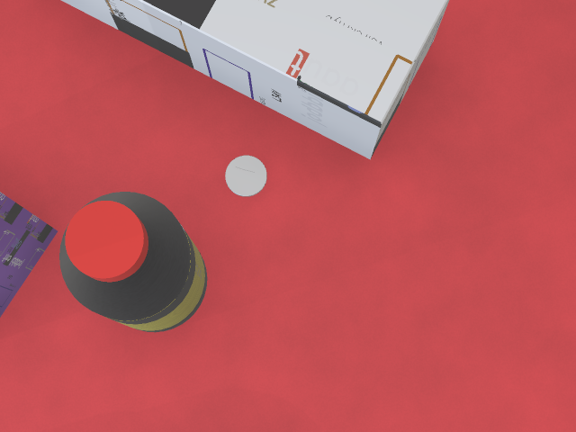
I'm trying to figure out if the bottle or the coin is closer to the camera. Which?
The bottle.
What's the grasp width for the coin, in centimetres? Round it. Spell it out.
Two centimetres.
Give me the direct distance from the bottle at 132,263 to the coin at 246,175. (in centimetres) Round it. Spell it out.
Sixteen centimetres.
